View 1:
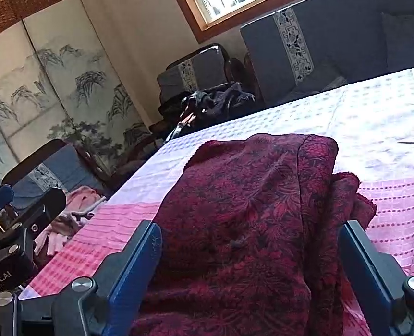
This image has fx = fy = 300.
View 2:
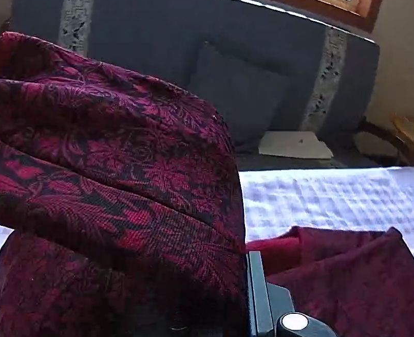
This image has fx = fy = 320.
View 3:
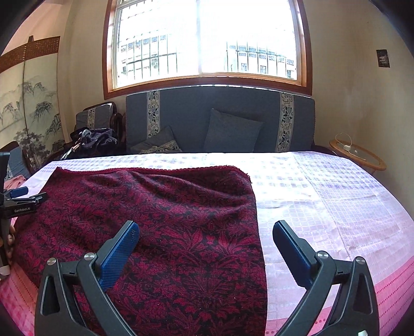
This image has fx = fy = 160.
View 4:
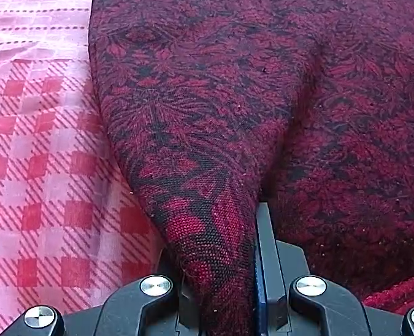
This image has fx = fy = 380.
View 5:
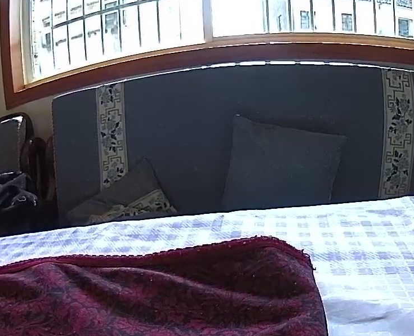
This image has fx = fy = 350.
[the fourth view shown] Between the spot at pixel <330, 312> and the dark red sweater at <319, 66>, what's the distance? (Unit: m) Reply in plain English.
As the crow flies, the spot at pixel <330, 312> to the dark red sweater at <319, 66> is 0.16m.
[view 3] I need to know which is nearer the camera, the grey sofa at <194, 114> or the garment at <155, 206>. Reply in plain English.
Comparing how far the grey sofa at <194, 114> and the garment at <155, 206> are from the camera, the nearer is the garment.
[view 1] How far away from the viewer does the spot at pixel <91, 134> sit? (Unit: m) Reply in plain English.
Along the camera's viewing axis, the spot at pixel <91, 134> is 2.01m out.
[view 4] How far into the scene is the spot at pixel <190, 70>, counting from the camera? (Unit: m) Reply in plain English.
Looking through the camera, the spot at pixel <190, 70> is about 0.18m away.
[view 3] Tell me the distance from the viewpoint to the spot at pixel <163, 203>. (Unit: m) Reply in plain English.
The spot at pixel <163, 203> lies at roughly 0.18m from the camera.
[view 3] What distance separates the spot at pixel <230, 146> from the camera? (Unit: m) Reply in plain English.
The distance between the lens and the spot at pixel <230, 146> is 1.02m.
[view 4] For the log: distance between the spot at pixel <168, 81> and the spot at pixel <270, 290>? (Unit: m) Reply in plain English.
As the crow flies, the spot at pixel <168, 81> to the spot at pixel <270, 290> is 0.11m.
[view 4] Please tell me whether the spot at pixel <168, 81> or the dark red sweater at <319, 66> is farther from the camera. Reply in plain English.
Comparing how far the spot at pixel <168, 81> and the dark red sweater at <319, 66> are from the camera, the farther is the dark red sweater at <319, 66>.
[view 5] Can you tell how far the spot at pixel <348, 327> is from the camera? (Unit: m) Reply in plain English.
From where the picture was taken, the spot at pixel <348, 327> is about 0.22m away.
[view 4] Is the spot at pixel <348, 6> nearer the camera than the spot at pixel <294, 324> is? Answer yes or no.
no
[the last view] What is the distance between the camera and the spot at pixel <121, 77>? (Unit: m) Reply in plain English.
The image puts the spot at pixel <121, 77> at a depth of 1.40m.
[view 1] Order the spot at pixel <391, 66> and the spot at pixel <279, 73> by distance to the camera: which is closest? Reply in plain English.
Looking at the spot at pixel <391, 66> and the spot at pixel <279, 73>, the camera sits closer to the spot at pixel <391, 66>.
